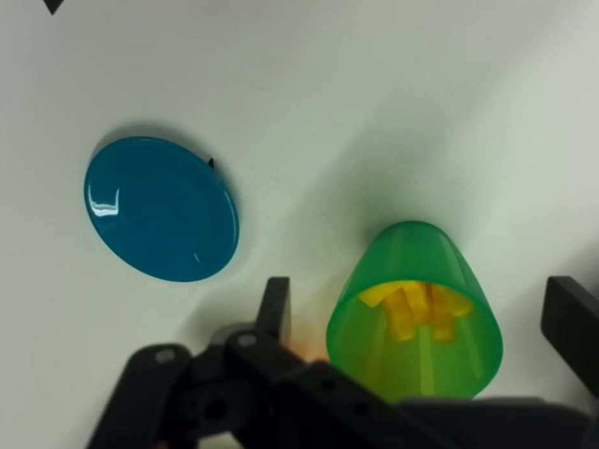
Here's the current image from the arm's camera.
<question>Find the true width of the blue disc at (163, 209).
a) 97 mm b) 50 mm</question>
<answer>a) 97 mm</answer>
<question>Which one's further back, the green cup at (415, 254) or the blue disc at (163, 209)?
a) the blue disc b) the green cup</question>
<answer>a) the blue disc</answer>
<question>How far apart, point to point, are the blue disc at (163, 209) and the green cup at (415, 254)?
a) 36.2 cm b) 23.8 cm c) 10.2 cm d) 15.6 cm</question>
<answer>d) 15.6 cm</answer>
